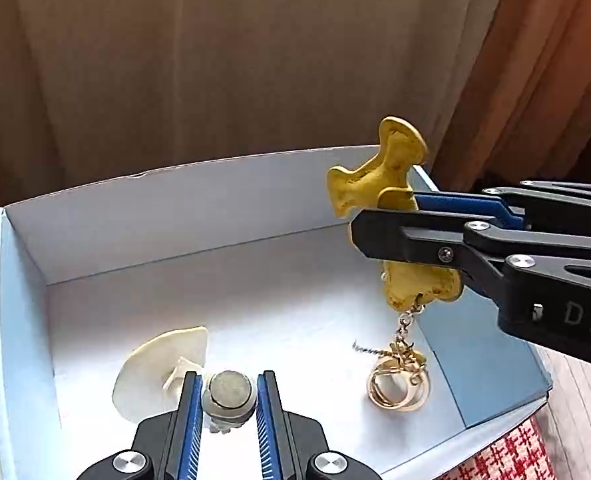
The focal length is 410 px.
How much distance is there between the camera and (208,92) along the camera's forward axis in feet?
2.600

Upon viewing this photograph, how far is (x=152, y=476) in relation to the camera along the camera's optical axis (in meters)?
0.069

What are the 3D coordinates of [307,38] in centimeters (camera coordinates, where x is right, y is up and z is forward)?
(3.8, 41.5, 77.2)

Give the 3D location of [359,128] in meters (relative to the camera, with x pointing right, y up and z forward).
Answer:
(0.168, 0.284, 1.007)

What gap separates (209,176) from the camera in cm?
19.3

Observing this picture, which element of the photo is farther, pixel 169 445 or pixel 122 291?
pixel 122 291

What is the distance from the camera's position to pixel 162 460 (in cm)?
7.5

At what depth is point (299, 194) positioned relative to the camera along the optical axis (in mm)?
230

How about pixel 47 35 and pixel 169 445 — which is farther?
pixel 47 35

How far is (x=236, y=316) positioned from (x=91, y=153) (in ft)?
2.376

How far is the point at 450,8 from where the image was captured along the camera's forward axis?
2.557 feet

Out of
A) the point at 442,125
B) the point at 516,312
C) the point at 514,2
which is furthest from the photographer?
the point at 442,125

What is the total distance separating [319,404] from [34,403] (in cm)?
13.5

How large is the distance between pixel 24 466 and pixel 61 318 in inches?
4.08

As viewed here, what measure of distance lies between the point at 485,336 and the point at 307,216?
124 mm

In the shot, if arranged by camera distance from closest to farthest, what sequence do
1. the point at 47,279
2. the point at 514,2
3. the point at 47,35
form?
the point at 47,279
the point at 47,35
the point at 514,2

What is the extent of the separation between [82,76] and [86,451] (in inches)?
27.66

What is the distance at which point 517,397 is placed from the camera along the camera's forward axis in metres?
0.161

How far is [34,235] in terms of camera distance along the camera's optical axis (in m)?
0.166

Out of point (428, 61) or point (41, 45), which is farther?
point (428, 61)

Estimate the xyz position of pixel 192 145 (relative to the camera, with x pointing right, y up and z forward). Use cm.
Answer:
(-22.3, 21.4, 87.5)

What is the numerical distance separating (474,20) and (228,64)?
59.3 cm

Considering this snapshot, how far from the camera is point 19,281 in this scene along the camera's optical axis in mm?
150
